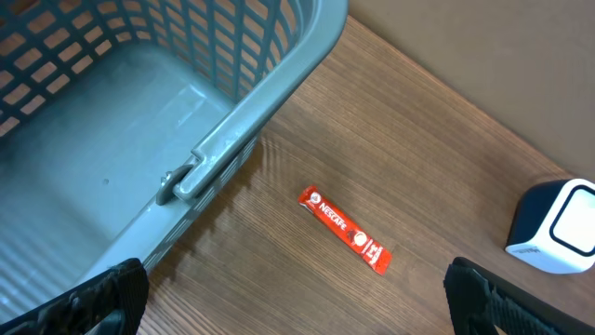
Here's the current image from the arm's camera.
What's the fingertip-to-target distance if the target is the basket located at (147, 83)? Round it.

41 cm

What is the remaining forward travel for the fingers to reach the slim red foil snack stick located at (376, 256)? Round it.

25 cm

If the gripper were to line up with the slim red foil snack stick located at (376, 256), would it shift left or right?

right

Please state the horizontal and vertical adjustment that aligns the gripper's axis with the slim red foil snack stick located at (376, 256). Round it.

right 11 cm / down 22 cm

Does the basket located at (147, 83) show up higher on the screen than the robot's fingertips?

yes

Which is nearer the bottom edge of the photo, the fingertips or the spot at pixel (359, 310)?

the spot at pixel (359, 310)

